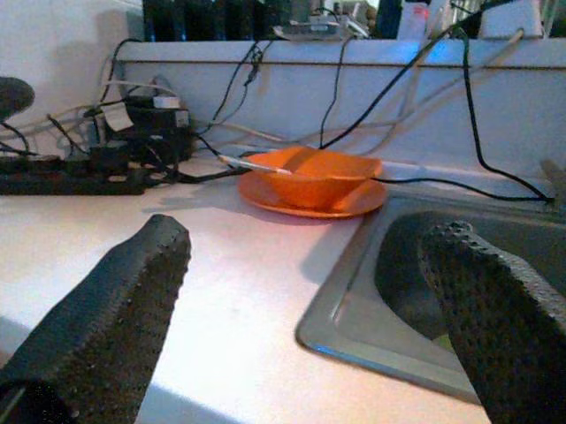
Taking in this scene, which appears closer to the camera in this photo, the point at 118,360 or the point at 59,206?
the point at 118,360

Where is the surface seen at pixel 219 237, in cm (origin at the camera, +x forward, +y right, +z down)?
(39.7, -6.8, 3.7)

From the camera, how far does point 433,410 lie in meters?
0.190

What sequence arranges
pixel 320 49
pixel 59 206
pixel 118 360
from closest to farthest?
pixel 118 360
pixel 59 206
pixel 320 49

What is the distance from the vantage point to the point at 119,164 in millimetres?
526

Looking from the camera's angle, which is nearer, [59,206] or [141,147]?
[59,206]

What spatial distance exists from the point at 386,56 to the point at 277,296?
44.5 centimetres

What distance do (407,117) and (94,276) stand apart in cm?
59.5

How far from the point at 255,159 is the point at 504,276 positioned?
46.7 centimetres

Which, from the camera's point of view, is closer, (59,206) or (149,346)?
(149,346)

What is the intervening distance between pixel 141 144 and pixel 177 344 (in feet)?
1.722

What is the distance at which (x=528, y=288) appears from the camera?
6.6 centimetres

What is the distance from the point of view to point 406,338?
9.61 inches

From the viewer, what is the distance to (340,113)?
0.626 m

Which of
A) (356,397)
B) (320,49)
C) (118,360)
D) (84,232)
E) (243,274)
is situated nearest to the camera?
(118,360)

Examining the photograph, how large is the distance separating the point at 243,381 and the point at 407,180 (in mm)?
491

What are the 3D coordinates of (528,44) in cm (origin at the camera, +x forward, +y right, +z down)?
(48.2, 34.1, -21.8)

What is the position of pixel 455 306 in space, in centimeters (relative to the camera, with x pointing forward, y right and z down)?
(8.4, 4.2, 2.5)

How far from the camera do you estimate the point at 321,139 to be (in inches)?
25.55

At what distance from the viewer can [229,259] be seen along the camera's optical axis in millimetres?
350

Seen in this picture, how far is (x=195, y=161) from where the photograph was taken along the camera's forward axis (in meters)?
0.731

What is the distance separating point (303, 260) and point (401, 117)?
14.11 inches

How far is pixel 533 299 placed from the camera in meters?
0.064
